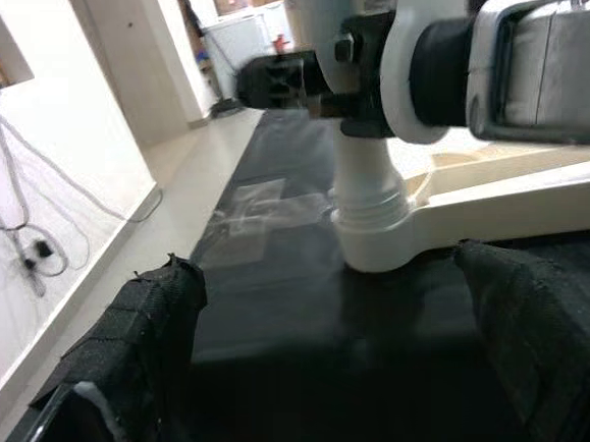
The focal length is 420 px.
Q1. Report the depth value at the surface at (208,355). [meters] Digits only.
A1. 0.249

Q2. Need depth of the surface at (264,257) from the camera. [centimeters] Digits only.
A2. 32.6

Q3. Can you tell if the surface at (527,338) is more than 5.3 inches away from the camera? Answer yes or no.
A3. no

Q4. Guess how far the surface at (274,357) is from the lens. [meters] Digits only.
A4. 0.238

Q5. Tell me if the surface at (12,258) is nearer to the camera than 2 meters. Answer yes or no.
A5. yes

